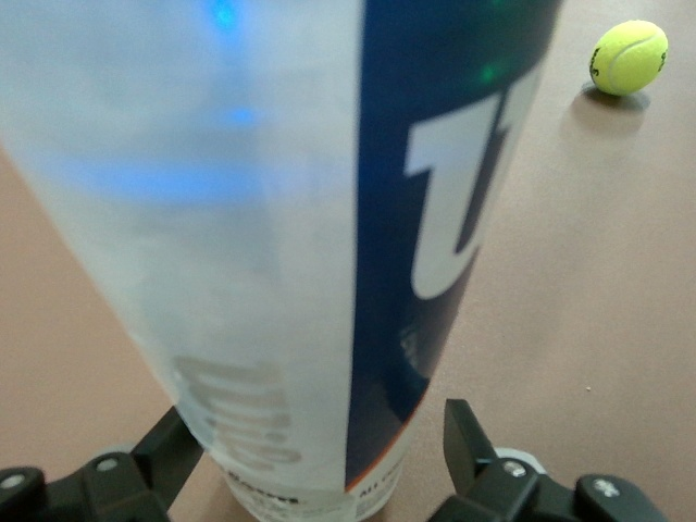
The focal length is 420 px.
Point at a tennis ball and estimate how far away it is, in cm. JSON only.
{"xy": [629, 57], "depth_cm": 40.1}
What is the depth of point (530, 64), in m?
0.093
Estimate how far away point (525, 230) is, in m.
0.302
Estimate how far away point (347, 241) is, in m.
0.070
